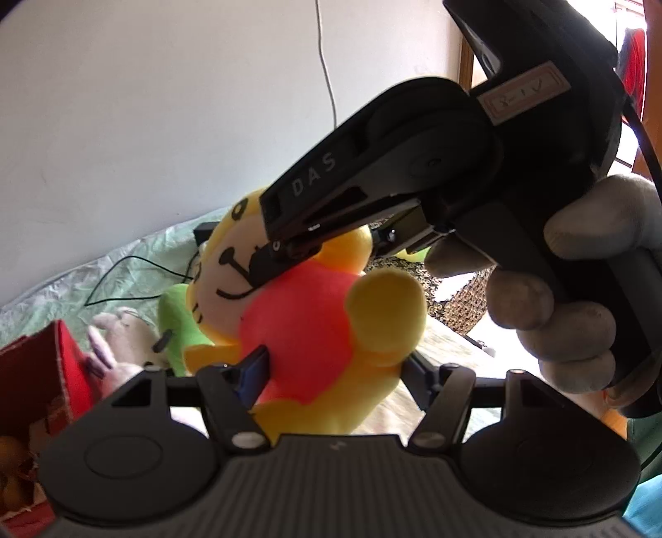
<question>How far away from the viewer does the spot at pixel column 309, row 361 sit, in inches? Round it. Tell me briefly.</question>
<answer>It's 5 inches away.</answer>
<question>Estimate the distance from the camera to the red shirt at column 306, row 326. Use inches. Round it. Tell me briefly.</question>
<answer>5 inches, roughly.</answer>
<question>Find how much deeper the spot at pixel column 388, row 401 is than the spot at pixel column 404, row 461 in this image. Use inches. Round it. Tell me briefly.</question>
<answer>Roughly 11 inches.</answer>
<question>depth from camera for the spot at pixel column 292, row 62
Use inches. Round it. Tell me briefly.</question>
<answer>It's 25 inches away.</answer>
